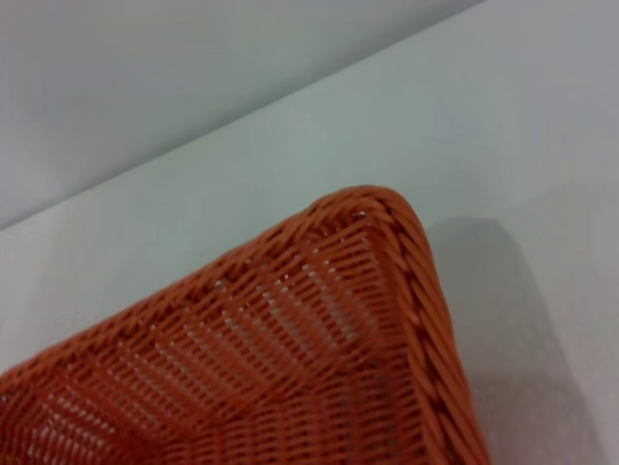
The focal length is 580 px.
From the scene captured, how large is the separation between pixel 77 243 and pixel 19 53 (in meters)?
0.145

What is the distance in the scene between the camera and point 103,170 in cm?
48.9

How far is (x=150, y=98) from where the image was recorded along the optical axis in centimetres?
42.6

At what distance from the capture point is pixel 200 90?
1.384 feet

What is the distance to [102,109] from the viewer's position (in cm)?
43.3

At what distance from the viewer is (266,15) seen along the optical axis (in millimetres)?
372

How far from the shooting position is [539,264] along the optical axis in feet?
0.869

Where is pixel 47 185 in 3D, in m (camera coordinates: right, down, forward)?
(-0.227, -0.041, 0.501)

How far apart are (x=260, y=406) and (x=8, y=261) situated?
323 millimetres

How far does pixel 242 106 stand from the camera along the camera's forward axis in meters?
0.435

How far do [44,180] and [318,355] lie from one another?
1.086ft

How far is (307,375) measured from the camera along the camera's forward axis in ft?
0.927

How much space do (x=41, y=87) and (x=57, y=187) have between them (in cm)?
11.1

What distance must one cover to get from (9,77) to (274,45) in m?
0.185

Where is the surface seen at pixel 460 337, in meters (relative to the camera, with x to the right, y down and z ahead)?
(0.065, 0.046, 0.262)

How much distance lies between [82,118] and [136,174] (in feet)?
0.193

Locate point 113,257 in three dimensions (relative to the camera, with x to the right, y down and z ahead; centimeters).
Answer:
(-14.6, 1.7, 42.5)

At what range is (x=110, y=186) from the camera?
0.485m
